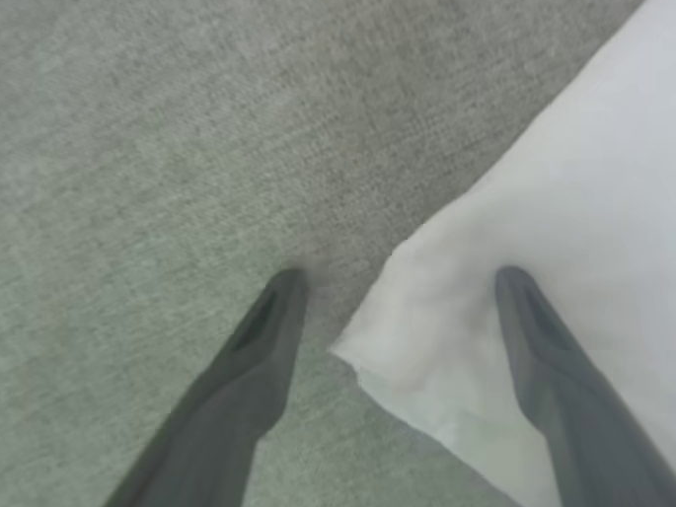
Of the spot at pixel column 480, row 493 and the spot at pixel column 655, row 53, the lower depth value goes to the spot at pixel column 655, row 53.
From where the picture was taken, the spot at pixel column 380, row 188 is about 9 centimeters away.
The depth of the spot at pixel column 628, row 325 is 9 centimeters.
